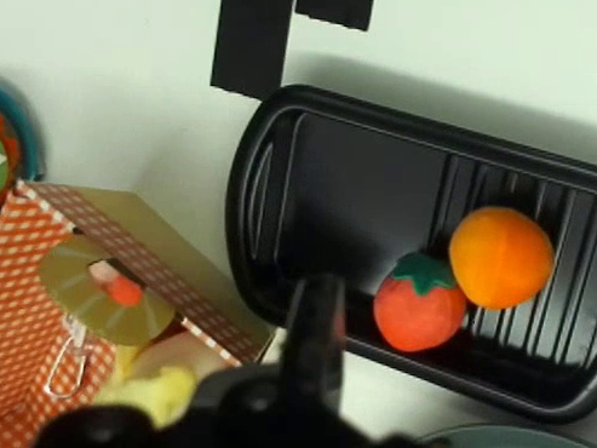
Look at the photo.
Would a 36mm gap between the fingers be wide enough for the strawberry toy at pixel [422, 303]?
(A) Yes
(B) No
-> B
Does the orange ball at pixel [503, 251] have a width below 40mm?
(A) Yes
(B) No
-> B
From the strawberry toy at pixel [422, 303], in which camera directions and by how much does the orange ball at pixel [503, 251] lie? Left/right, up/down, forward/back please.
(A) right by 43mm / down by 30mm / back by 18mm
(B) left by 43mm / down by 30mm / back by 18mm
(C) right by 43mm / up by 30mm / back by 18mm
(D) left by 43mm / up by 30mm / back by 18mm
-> C
